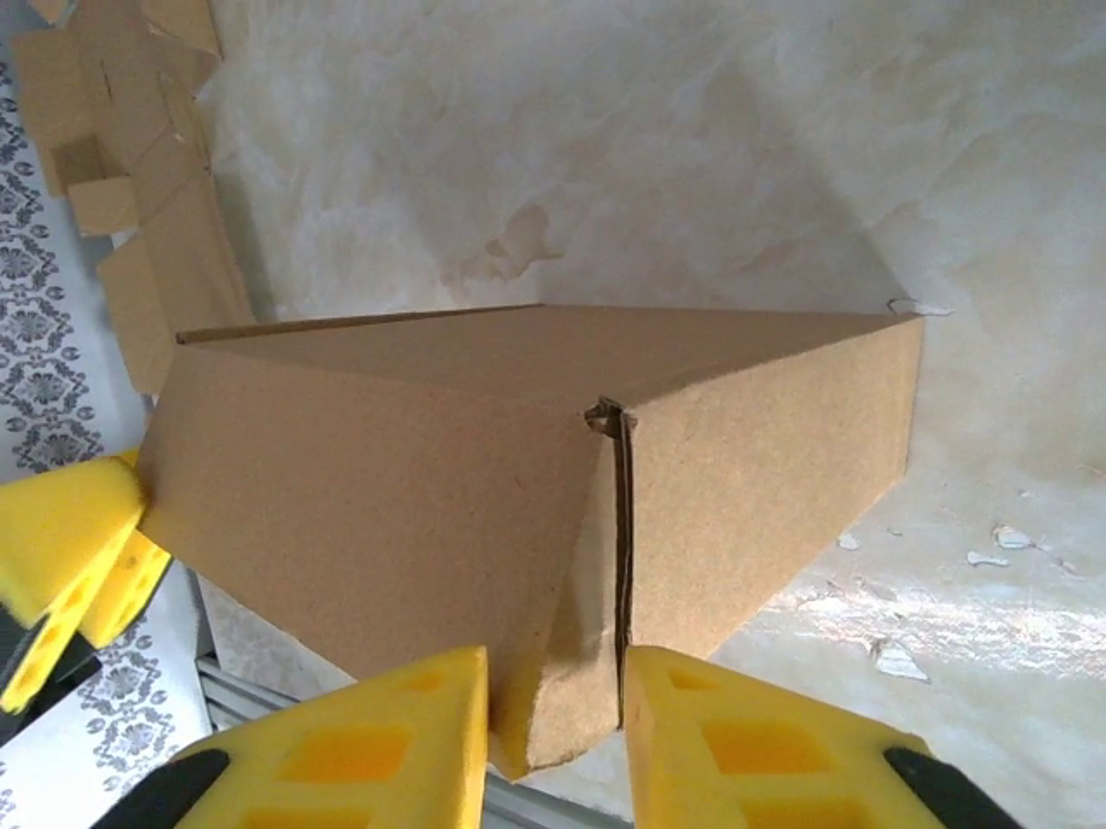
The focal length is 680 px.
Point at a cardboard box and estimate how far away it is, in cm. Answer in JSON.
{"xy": [555, 487], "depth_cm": 9.6}
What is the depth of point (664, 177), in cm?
24.5
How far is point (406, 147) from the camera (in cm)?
33.4
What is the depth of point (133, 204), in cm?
57.3
